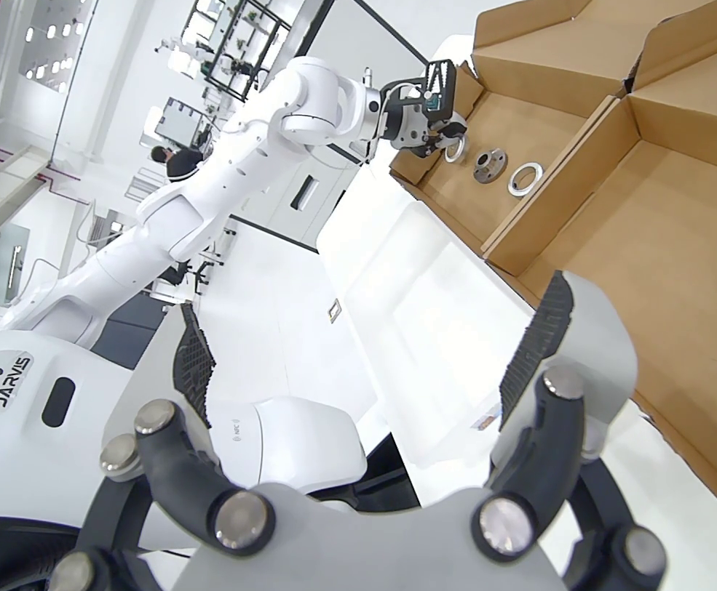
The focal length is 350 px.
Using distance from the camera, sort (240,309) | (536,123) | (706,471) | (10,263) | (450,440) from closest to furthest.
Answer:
(706,471)
(450,440)
(536,123)
(240,309)
(10,263)

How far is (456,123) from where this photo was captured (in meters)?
0.533

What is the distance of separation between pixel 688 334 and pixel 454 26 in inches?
95.60

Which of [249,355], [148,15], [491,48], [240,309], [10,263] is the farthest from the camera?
[10,263]

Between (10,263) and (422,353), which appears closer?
(422,353)

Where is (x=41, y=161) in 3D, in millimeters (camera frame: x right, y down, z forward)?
(-4752, -2003, 5137)

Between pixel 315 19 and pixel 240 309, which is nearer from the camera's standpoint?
pixel 315 19

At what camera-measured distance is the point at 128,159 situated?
540.0 centimetres

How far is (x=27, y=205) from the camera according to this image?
5044 millimetres

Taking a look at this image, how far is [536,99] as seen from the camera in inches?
18.76

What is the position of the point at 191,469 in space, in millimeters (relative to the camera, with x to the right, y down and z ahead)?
(-32, 33, 68)

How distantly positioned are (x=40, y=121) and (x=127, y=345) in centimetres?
389.8

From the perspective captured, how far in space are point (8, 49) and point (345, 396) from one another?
20.932 feet

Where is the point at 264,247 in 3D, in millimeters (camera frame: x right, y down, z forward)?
(-1087, -521, 3912)

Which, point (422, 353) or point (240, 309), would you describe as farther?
point (240, 309)

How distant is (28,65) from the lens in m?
4.515

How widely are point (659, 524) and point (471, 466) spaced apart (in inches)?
7.47

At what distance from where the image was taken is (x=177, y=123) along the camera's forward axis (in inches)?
187.25

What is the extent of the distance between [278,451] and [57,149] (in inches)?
266.20

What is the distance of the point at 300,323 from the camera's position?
2603mm

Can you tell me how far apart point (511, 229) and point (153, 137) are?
20.649 ft

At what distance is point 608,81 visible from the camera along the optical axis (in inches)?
13.17

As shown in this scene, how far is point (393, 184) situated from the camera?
733 mm
